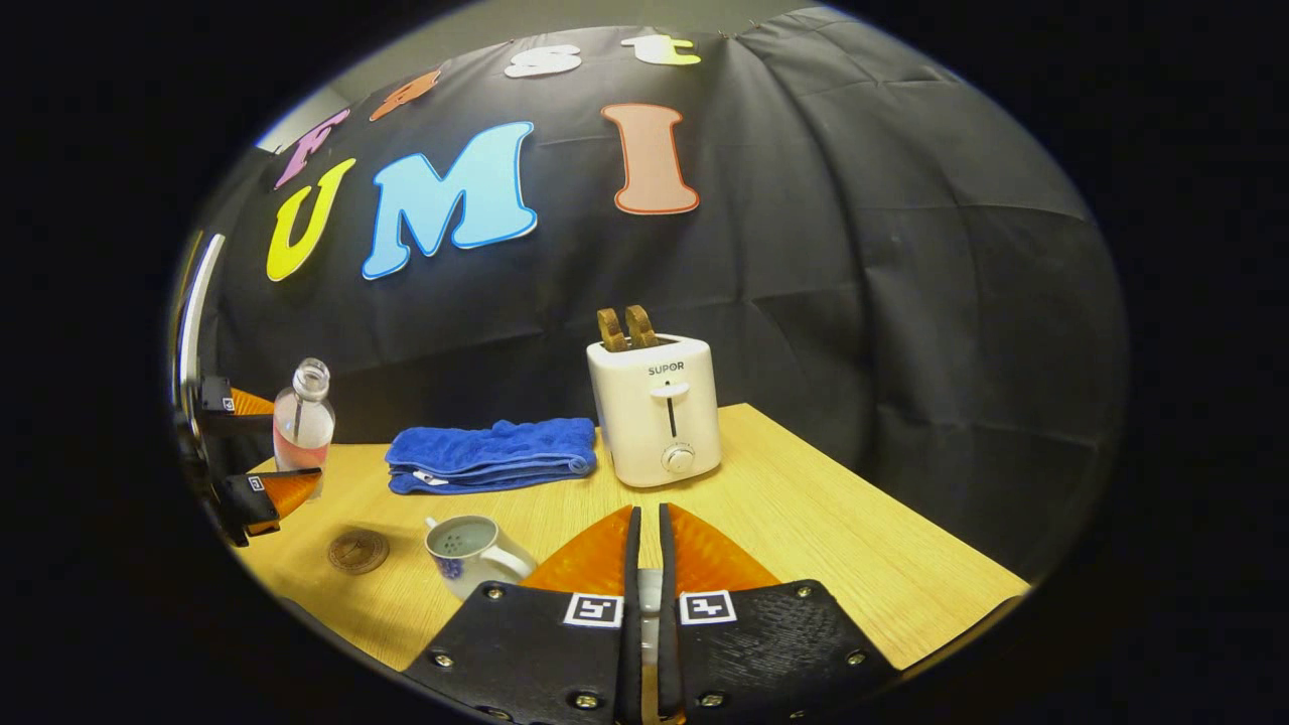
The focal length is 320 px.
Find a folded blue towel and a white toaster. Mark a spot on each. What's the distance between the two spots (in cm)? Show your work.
Folded blue towel: at (493, 453), depth: about 38.0 cm
White toaster: at (655, 408), depth: about 30.8 cm
Difference across the image: about 22.6 cm
Depth difference = 38.0 - 30.8 = 7.2 cm
Total distance = sqrt(difference across the image^2 + depth difference^2) = sqrt(22.6^2 + 7.2^2) = 23.7 cm
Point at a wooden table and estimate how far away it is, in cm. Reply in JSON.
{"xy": [826, 534], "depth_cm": 19.9}
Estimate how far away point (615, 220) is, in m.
0.490
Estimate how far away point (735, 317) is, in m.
0.563
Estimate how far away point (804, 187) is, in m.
0.456
